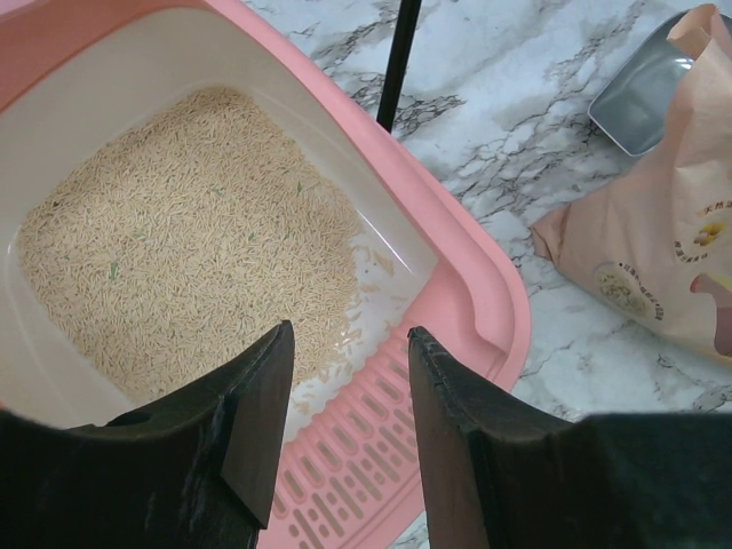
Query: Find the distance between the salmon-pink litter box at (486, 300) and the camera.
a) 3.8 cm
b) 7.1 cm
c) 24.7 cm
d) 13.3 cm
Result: c
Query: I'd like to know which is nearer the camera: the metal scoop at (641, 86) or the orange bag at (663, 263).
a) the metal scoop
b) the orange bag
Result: b
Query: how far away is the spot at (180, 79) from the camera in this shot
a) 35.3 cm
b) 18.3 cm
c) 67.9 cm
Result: a
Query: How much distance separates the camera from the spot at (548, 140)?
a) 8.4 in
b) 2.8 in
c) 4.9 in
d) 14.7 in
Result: d
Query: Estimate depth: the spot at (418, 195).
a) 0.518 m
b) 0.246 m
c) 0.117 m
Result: b
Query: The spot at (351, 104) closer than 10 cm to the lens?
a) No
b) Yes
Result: a
